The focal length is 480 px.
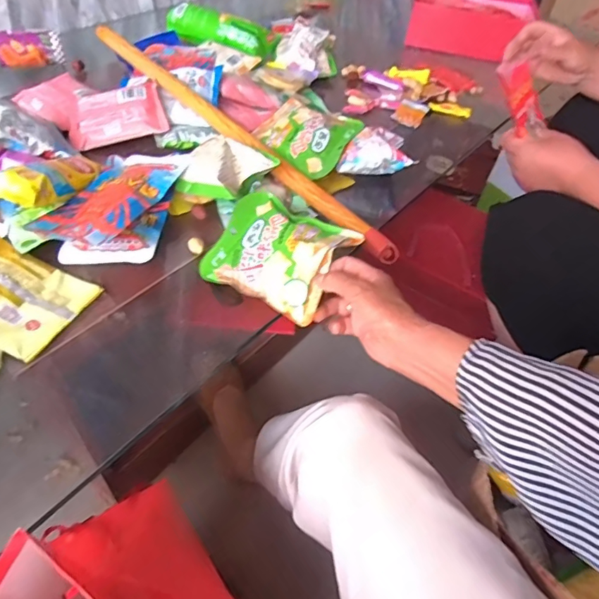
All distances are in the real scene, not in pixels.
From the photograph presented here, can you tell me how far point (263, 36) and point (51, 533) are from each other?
85.9 cm

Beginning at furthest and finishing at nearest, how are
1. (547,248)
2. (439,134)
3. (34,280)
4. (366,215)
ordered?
(439,134)
(366,215)
(547,248)
(34,280)

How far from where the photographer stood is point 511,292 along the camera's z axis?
673mm

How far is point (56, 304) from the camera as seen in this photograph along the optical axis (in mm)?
485

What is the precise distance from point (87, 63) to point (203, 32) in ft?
0.96

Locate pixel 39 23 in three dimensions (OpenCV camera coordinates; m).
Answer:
(-0.483, -0.512, 0.889)

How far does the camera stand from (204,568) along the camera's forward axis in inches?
22.31

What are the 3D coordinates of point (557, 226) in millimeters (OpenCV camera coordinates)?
(337, -95, 628)

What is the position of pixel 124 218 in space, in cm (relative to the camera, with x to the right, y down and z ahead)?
(-18.5, -8.5, 50.7)

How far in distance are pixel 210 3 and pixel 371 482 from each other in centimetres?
119.9

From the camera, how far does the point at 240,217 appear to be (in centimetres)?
55.7

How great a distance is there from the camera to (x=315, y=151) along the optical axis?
2.144 ft

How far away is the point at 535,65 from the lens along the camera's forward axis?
0.75 m

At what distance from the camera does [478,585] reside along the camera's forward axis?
36.5 cm

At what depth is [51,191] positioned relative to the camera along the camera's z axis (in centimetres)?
52.5

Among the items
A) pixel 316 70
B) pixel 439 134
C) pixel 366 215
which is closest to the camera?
pixel 366 215

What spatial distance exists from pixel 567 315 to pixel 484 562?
1.268 ft

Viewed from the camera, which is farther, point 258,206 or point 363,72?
point 363,72

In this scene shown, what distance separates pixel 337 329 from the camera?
1.632 feet

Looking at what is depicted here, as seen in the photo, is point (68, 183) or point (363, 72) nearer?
point (68, 183)

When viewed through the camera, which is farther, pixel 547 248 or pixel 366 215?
pixel 366 215

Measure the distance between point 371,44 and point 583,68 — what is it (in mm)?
1174

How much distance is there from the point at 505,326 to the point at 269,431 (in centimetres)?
37.0
